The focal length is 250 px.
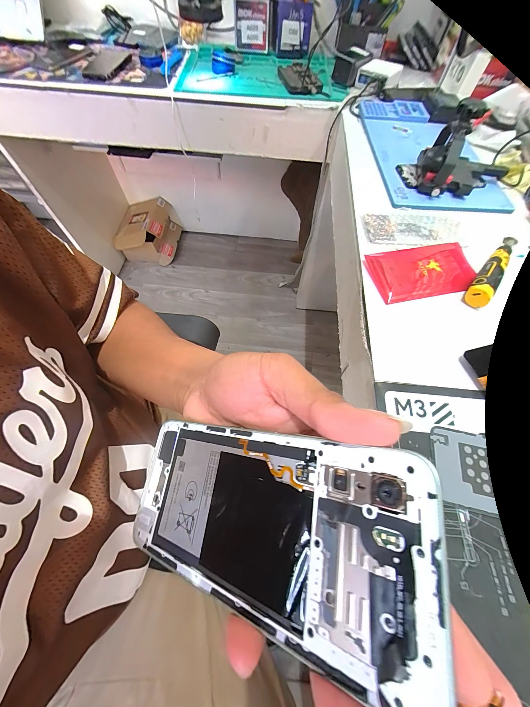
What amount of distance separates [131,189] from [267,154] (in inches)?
36.19

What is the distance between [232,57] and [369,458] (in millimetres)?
993

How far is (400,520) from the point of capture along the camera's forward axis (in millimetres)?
89

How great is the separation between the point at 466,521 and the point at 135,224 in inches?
60.06

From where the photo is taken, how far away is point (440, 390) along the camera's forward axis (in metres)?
0.29

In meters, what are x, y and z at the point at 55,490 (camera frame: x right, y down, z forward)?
(-0.148, 0.096, 0.179)

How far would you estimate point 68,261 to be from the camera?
227 mm

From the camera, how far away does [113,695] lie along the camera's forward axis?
0.921 ft

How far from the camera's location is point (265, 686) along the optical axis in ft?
1.15

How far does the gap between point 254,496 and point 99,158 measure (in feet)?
4.78

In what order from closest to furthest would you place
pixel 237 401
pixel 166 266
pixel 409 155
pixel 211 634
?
pixel 237 401, pixel 211 634, pixel 409 155, pixel 166 266

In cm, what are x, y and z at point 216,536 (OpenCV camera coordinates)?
(-2.4, 9.0, 12.4)

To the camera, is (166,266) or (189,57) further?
(166,266)

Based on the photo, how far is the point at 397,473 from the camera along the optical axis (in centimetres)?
9.5

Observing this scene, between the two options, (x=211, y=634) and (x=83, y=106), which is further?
(x=83, y=106)

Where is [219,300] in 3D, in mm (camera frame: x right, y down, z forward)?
(-242, -278, 1338)

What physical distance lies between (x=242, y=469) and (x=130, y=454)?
20.1cm

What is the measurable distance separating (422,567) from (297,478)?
5.0cm

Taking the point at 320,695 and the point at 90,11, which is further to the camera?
the point at 90,11

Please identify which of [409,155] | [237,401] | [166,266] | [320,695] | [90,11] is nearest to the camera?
[320,695]

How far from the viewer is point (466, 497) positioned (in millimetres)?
239

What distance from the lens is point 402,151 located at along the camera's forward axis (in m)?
0.52

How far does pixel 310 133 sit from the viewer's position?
66.5 cm
